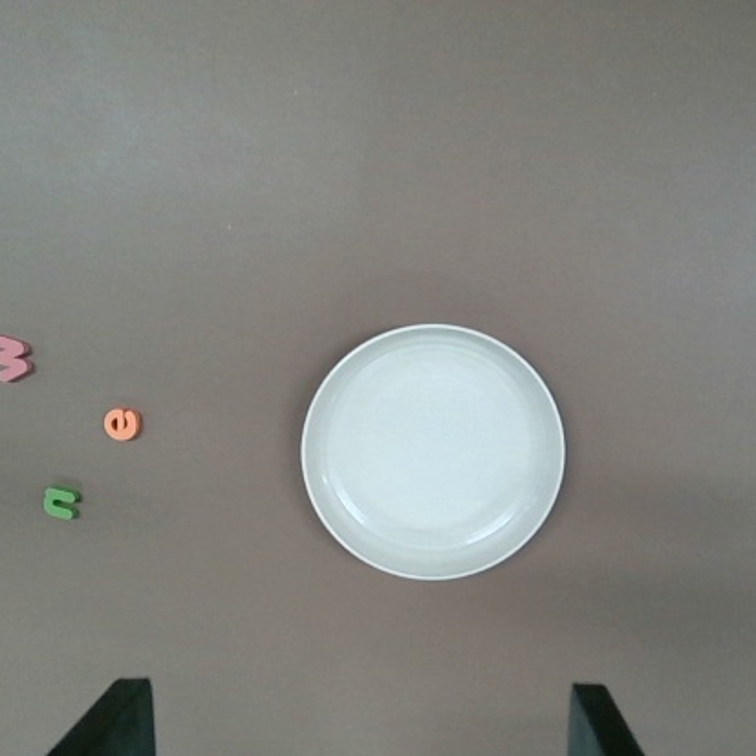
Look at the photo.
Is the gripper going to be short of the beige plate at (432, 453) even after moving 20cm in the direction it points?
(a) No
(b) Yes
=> (b) Yes
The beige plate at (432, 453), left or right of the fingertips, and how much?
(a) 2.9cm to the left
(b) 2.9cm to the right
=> (b) 2.9cm to the right
